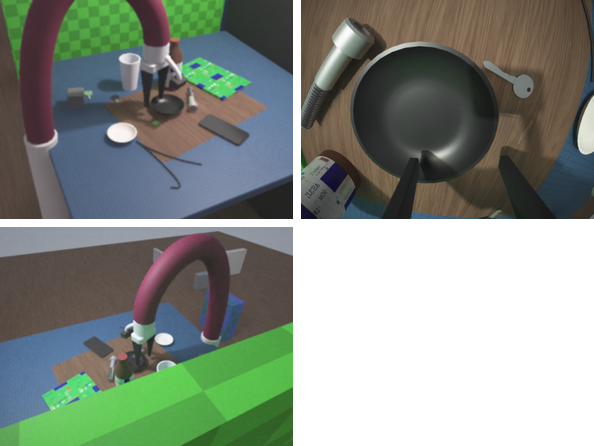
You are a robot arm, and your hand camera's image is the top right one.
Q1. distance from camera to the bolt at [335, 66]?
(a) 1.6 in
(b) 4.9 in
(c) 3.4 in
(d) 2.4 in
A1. c

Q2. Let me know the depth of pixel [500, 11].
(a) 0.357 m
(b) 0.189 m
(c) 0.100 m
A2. c

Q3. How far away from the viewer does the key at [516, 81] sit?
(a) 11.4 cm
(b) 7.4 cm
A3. a

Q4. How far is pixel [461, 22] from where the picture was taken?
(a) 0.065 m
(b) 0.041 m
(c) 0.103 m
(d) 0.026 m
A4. c

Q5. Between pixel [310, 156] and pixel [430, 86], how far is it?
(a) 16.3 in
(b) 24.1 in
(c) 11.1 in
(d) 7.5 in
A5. d

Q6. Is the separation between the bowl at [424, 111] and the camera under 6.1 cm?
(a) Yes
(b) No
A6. b

